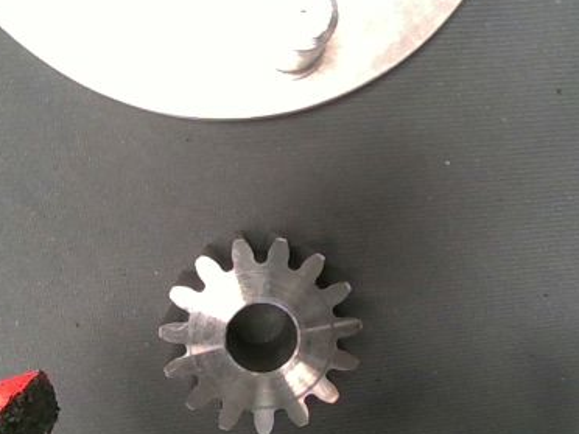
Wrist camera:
[request] Determine the distance from pixel (369, 19) to pixel (512, 87). (Unit: centimeters) Answer in JSON.
[reply] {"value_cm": 4.1}
[request] I'd like the distance from the camera to pixel (279, 364). (Unit: centimeters) Answer in JSON.
[reply] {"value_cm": 12.9}
[request] Let me know the depth of pixel (369, 19). (Unit: centimeters) Answer in JSON.
[reply] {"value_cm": 14.1}
[request] Please estimate how far pixel (424, 280) lies from pixel (344, 276). (Unit: centimeters) Answer in JSON.
[reply] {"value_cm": 2.0}
[request] Estimate the distance between the camera and pixel (344, 276). (Unit: centimeters) Answer in JSON.
[reply] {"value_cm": 14.9}
[request] Not the pixel distance, the real one: how far is pixel (279, 364) from pixel (413, 409)? (Unit: centimeters) Answer in JSON.
[reply] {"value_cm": 4.5}
[request] How far does the camera sit from pixel (424, 280)? (Unit: centimeters) Answer in JSON.
[reply] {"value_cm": 15.1}
